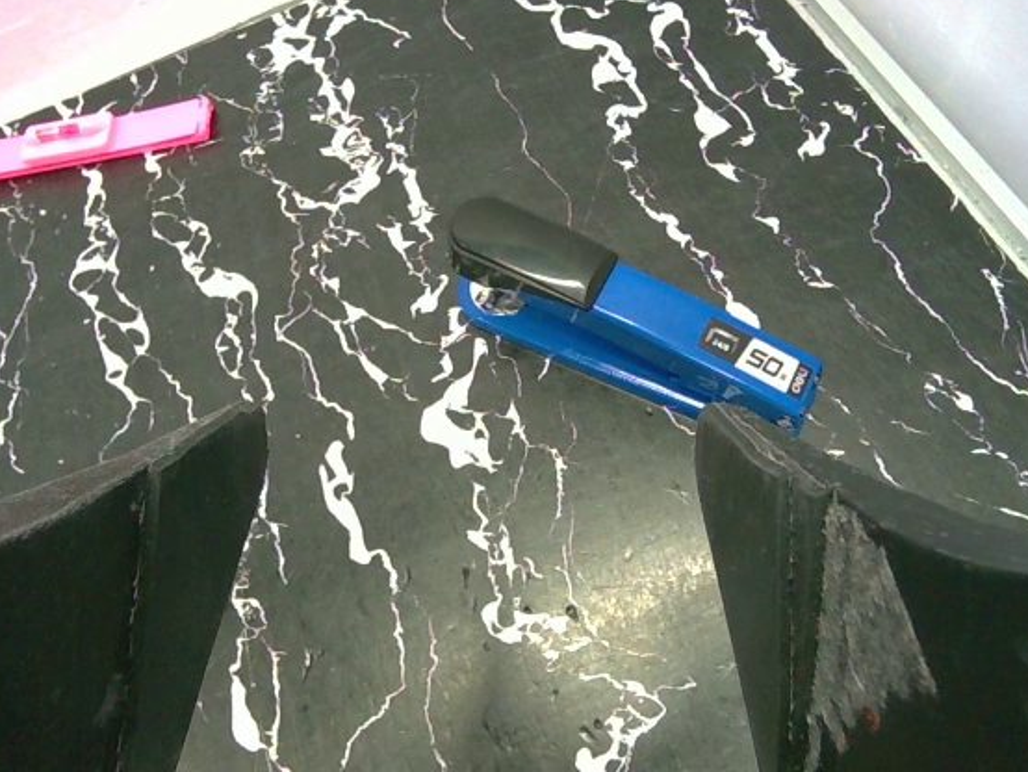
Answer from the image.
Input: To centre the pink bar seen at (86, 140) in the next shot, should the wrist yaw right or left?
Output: Left.
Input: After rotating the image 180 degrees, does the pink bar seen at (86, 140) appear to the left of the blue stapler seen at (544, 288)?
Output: No.
